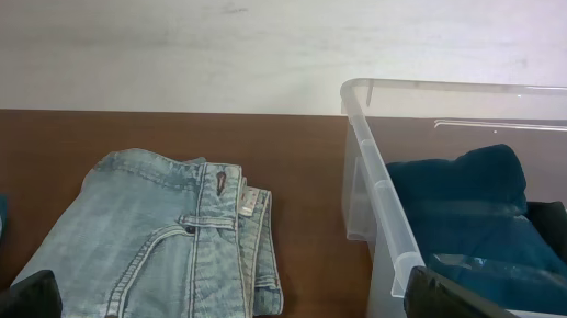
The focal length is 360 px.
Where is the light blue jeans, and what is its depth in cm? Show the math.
Position in the image: (152, 250)
Edges: (35, 253), (273, 253)
Apparent span = 273 - 35 = 238 px
Real span ≈ 19.8 cm
Depth = focal length · real span / apparent span = 360 · 19.8 / 238 = 29.9 cm
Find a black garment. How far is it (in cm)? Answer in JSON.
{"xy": [547, 215], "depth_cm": 25.9}
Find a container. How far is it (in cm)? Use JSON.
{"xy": [418, 121], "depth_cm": 36.2}
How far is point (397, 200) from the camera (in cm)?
18.7
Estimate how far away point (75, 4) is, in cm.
56.4
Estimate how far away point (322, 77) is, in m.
0.593
